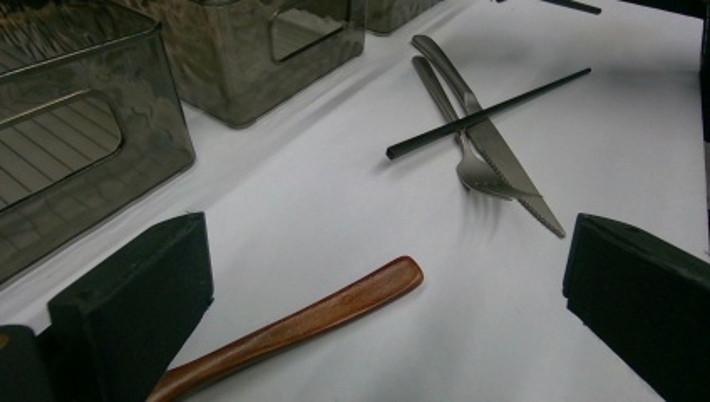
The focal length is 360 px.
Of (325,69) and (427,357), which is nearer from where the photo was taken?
(427,357)

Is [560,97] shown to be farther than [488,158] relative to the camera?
Yes

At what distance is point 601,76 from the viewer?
12.42 inches

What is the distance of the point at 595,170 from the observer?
23.0 cm

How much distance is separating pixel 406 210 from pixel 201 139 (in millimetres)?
132

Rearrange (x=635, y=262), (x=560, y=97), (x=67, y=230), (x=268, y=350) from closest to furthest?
(x=635, y=262)
(x=268, y=350)
(x=67, y=230)
(x=560, y=97)

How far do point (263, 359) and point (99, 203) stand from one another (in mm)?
108

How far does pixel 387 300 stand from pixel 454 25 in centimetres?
31.6

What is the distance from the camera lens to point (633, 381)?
5.71 inches

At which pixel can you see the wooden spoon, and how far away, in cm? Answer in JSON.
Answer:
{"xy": [293, 322], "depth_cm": 14.6}

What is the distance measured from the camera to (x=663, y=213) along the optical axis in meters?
0.209

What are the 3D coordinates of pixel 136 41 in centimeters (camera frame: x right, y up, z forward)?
(-9.1, 6.7, 15.0)

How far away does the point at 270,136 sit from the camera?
0.230 m

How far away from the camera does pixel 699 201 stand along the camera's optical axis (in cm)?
21.7

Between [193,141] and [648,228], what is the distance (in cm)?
26.9

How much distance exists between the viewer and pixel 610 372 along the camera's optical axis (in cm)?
14.7

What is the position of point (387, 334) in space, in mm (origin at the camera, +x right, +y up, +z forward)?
(13, -55, 151)

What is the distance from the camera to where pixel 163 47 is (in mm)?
162
